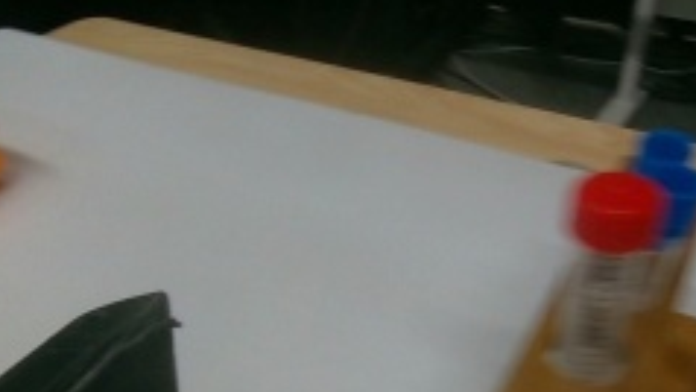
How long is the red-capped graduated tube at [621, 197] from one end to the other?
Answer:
About 5.4 cm.
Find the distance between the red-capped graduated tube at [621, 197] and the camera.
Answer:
Estimated at 14.2 cm.
